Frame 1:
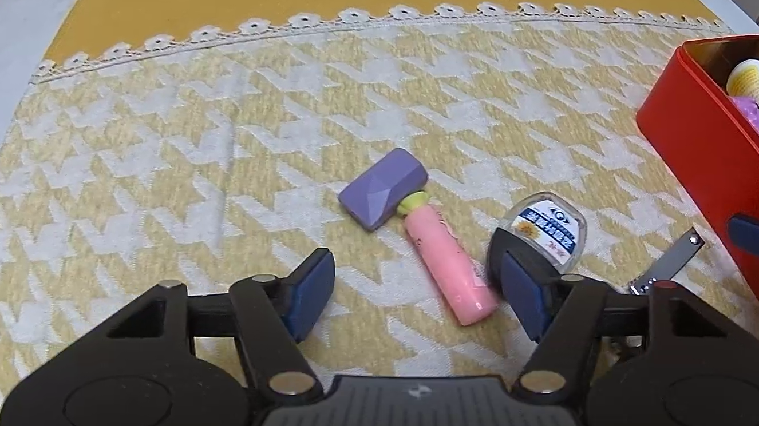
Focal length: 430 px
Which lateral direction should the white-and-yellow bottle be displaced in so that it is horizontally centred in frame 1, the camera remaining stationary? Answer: left
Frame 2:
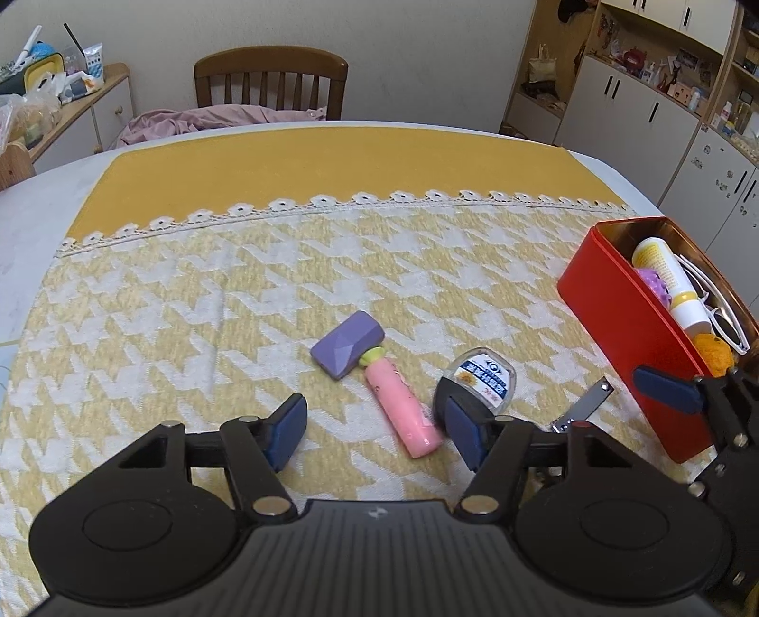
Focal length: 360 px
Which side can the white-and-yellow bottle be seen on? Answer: right
